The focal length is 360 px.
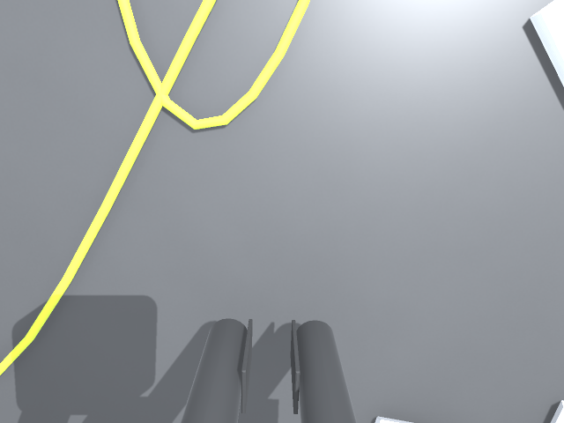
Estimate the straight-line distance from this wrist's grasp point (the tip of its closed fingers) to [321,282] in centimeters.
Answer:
2.6

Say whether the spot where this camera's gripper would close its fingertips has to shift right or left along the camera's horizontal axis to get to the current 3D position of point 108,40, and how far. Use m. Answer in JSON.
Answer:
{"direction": "left", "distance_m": 0.049}

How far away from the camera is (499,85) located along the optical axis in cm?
10.9

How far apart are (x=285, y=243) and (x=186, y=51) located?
68mm

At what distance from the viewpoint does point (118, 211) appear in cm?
12.1

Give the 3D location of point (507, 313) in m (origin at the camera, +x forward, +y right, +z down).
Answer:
(0.130, 0.082, 0.037)

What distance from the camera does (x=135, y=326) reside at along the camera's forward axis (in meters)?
0.132

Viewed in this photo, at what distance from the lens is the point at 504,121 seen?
0.112 metres

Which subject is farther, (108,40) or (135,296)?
(135,296)

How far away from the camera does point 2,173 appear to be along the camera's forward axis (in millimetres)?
118

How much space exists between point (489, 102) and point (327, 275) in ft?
0.250

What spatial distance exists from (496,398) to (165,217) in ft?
0.473

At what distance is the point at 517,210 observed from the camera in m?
0.120

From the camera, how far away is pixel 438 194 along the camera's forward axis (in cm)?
11.8

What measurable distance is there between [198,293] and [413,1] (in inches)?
4.58

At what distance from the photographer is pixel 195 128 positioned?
0.364 feet

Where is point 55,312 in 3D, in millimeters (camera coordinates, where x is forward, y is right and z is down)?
(131, -83, 37)

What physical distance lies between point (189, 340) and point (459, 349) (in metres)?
0.102

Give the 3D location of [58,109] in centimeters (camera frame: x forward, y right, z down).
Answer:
(11.2, -7.1, -3.2)

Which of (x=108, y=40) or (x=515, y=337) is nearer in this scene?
(x=108, y=40)

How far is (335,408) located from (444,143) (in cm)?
8.5

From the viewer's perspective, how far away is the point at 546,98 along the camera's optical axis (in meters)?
0.110

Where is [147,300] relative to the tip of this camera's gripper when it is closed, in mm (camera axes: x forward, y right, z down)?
(14, -46, -8)
